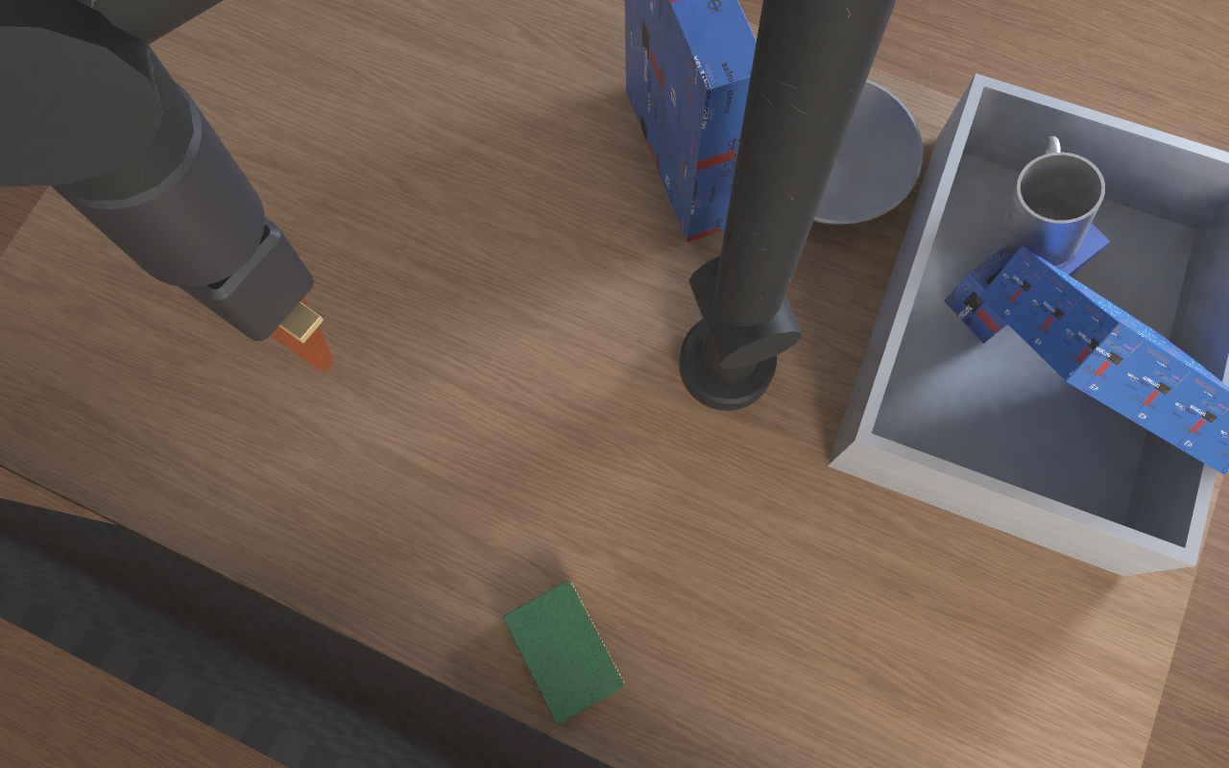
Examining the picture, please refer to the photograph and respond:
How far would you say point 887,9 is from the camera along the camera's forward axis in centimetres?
38.6

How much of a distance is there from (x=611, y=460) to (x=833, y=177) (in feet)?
1.312

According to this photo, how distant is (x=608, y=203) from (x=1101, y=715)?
27.78 inches

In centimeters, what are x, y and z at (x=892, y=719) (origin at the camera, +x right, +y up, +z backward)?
(26.1, -31.5, -85.8)

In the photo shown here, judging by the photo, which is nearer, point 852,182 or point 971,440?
point 971,440

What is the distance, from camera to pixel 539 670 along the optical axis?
2.785 feet

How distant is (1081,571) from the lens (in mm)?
891

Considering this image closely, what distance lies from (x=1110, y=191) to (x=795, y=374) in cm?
39.6

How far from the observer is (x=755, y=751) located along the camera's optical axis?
852 mm

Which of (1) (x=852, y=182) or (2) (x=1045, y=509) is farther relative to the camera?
(1) (x=852, y=182)

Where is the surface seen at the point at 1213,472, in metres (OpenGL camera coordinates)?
(0.520, -0.077, -0.795)

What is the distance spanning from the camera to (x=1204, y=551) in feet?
5.704

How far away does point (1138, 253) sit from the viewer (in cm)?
97.7

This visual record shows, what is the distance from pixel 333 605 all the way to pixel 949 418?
64.4 centimetres

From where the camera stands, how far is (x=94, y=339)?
3.209 feet

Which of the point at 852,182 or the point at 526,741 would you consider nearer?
the point at 852,182

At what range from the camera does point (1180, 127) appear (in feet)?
6.516

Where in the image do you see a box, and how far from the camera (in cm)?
(690, 99), 77.8 cm
